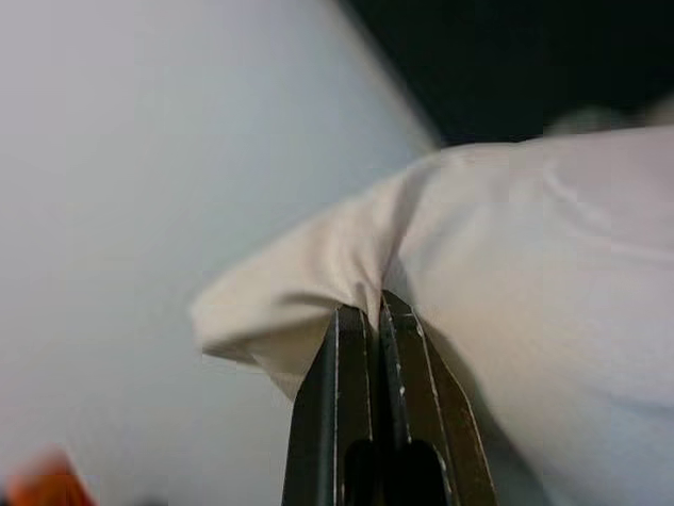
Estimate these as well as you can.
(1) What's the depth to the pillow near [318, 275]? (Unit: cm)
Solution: Roughly 11.4 centimetres.
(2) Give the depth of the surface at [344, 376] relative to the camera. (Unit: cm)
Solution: Around 7.6 centimetres.
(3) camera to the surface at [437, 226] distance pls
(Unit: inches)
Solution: I'd say 4.7 inches.
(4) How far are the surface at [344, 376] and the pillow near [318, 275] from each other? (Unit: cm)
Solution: That's roughly 4.2 centimetres.
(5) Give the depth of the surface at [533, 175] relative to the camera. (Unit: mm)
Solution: Maybe 122 millimetres.
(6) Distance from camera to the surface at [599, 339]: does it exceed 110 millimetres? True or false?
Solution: False.
